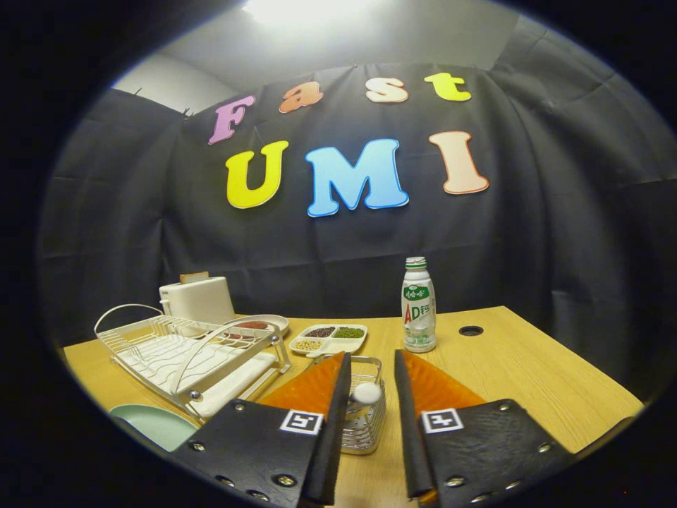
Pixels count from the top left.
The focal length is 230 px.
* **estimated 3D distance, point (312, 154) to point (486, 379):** 0.904 meters
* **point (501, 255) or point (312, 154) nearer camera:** Point (501, 255)
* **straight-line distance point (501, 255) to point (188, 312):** 0.950 meters
